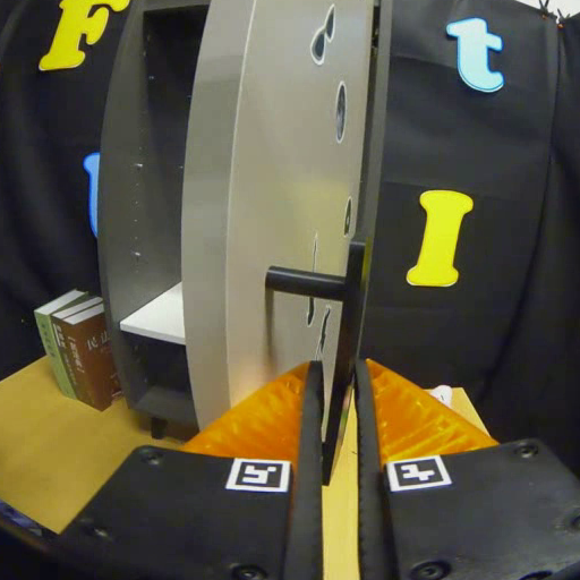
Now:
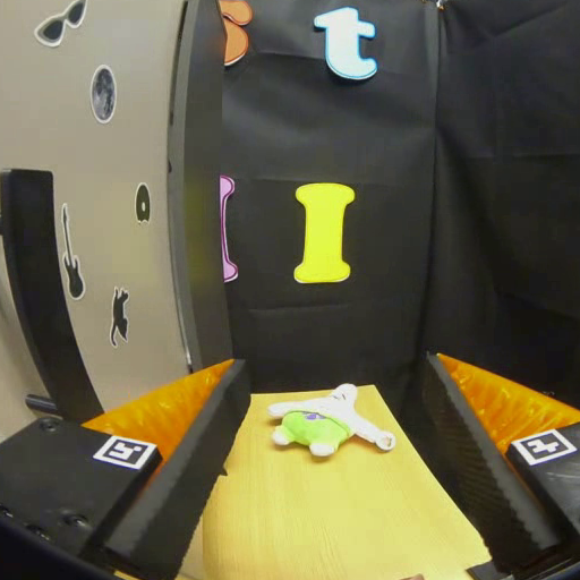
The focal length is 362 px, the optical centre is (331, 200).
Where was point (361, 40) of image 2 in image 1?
[490, 52]
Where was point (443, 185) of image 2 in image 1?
[553, 202]
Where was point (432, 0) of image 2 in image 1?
[551, 17]
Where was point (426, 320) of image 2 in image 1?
[516, 329]
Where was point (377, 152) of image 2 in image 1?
[496, 165]
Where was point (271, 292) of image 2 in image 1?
[384, 291]
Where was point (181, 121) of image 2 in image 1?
[381, 134]
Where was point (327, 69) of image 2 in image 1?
[459, 79]
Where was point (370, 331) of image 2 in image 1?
[464, 336]
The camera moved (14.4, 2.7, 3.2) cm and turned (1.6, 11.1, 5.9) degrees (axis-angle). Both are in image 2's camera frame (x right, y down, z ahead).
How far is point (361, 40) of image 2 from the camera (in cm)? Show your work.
Same point in image 1: (490, 52)
Lens distortion: too large to triangulate
Depth ≈ 98.8 cm
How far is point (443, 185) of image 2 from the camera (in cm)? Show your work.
Same point in image 1: (553, 202)
Lens distortion: too large to triangulate
Depth ≈ 104.6 cm
